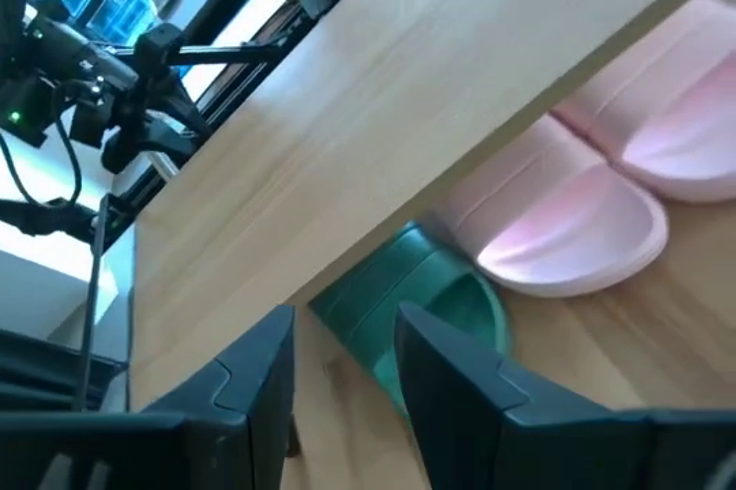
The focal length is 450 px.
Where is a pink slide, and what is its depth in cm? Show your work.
Pixel: (559, 226)
Edge pixels: (502, 283), (603, 158)
Apparent size = sqrt((603 - 502)^2 + (283 - 158)^2) = 161 px
Actual size: about 9.0 cm
Depth = focal length * actual size / apparent size = 450 * 9.0 / 161 = 25.2 cm
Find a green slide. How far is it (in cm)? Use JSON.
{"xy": [413, 271], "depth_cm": 29.2}
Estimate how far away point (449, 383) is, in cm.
7.5
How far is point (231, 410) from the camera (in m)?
0.06
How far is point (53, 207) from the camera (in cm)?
76.3
